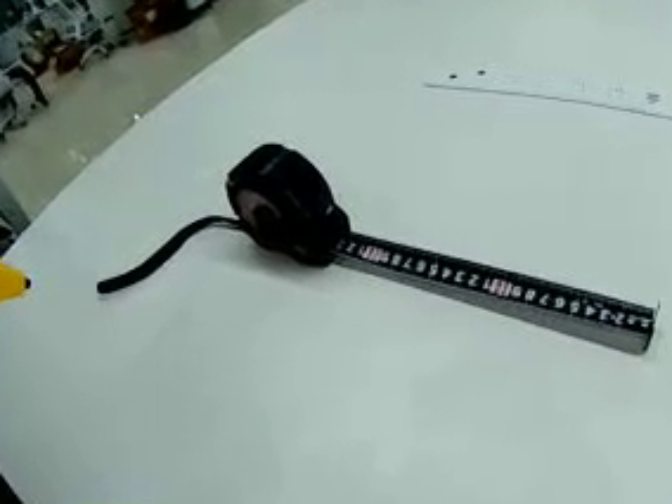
Q1. Camera distance of the surface at (661, 287)?
Options: 590 millimetres | 286 millimetres | 848 millimetres | 411 millimetres
A1. 286 millimetres

Q2. Could you tell me how far apart the surface at (15, 20) and the surface at (507, 223) really are?
Options: 5901 millimetres | 699 millimetres | 2898 millimetres | 1423 millimetres
A2. 5901 millimetres

Q3. What's the camera's distance to the surface at (519, 81)?
Options: 288 millimetres | 521 millimetres | 159 millimetres | 88 millimetres
A3. 521 millimetres

